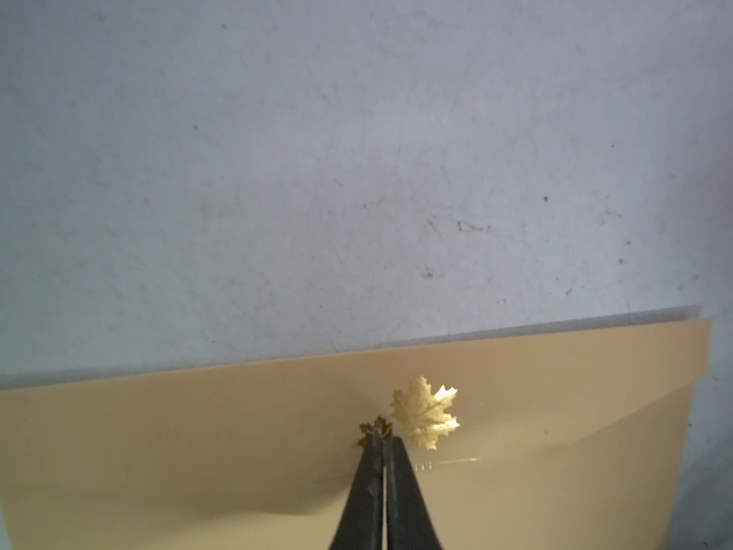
Point (26, 287) sits seventy-three millimetres from the camera.
The segment joining point (230, 272) and point (326, 100) has a length of forty-seven millimetres.
The camera is separated from point (616, 49) by eighty-five millimetres.
